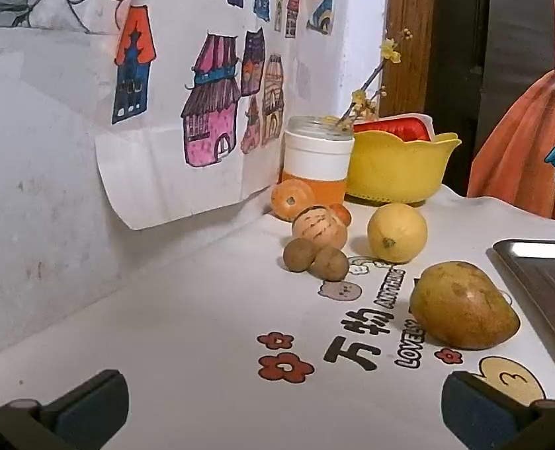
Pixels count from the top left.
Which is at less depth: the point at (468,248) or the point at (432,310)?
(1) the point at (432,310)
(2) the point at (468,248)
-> (1) the point at (432,310)
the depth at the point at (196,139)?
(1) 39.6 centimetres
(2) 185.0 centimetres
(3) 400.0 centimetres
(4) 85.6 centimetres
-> (1) 39.6 centimetres
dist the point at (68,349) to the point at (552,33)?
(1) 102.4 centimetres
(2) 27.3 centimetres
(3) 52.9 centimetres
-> (1) 102.4 centimetres
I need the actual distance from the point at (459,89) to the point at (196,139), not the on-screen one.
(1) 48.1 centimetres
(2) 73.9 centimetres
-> (2) 73.9 centimetres
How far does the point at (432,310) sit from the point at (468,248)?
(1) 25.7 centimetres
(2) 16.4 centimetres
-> (1) 25.7 centimetres
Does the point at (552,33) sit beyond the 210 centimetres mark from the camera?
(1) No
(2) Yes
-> (1) No
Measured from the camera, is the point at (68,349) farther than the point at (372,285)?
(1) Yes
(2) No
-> (2) No
